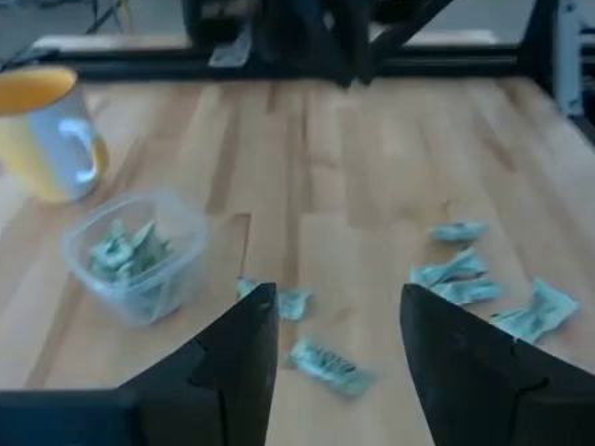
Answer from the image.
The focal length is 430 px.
Input: How far off is point (510, 86) from whoever took this picture? Give it in inches.
Output: approx. 22.3 inches
Input: Say the depth of point (37, 105). Give it in inches.
Output: approx. 15.1 inches
Input: Point (57, 105) and point (73, 359): which of them is farther from the lens?
Output: point (57, 105)
Input: How much distance separates the camera from point (488, 338)? Give it in inches.
Output: approx. 2.9 inches
Input: Find the distance between point (74, 85) and the camera. Give it in inches.
Output: approx. 14.3 inches
Input: In three-dimensional space, how far apart are point (510, 86) and point (74, 85)? Give it in inches.
Output: approx. 20.4 inches
